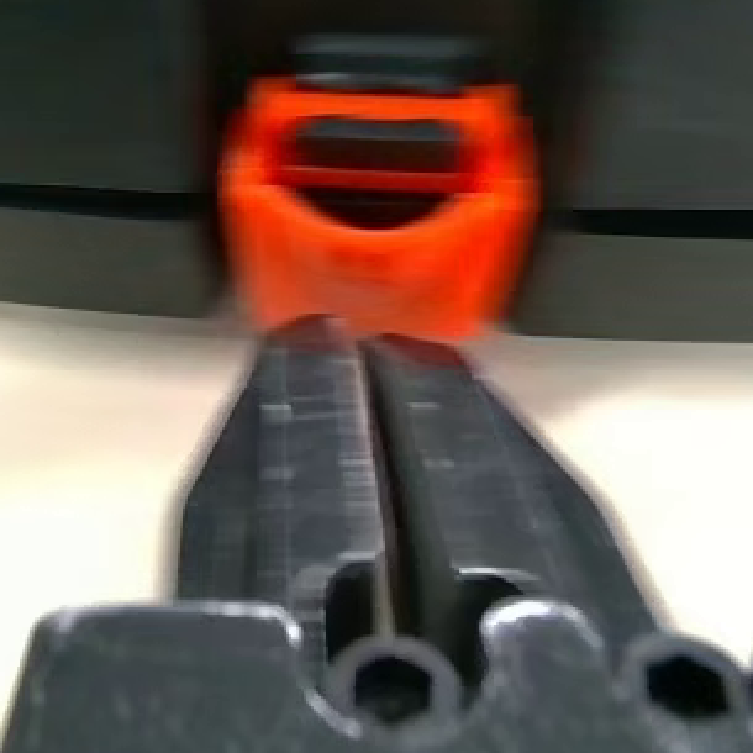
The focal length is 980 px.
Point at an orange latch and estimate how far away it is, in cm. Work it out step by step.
Location: (430, 275)
Edges: (222, 205), (535, 215)
Size in the image = sqrt((535 - 222)^2 + (215 - 205)^2) = 313 px
True size: about 3.1 cm
Distance = focal length * true size / size in the image = 980 * 3.1 / 313 = 9.7 cm
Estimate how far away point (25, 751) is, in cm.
4.9
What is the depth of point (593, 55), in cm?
8.2
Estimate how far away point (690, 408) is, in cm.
11.3
